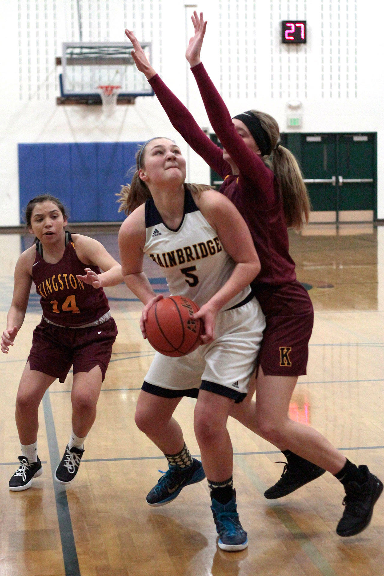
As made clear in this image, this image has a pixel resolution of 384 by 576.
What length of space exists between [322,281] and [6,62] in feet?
35.0

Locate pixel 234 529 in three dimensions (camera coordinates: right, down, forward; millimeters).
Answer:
(147, 828, 2283)

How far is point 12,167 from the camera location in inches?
619

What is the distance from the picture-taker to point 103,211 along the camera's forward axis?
16.0 meters

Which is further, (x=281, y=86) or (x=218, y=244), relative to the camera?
(x=281, y=86)

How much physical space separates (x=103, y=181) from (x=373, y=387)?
1270 centimetres

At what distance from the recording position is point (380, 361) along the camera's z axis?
15.2ft

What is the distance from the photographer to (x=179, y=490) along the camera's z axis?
2666 millimetres

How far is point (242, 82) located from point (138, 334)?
38.5ft

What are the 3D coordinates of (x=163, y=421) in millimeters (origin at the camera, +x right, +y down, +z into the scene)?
(-107, 497, 2484)

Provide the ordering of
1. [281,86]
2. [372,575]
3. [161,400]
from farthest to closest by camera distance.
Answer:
[281,86]
[161,400]
[372,575]

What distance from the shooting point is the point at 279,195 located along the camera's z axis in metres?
2.45

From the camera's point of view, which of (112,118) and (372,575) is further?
(112,118)

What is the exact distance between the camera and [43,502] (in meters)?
2.65

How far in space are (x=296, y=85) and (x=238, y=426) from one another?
14.2 metres

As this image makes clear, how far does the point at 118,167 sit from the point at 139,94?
6.29ft

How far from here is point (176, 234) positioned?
7.70 ft

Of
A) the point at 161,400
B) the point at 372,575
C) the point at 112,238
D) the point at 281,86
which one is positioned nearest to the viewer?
the point at 372,575

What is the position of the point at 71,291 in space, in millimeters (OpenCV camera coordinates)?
(-531, 14, 2936)

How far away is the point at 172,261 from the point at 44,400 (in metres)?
1.95

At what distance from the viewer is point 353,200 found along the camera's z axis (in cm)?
1695

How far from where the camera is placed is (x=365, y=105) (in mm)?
16453
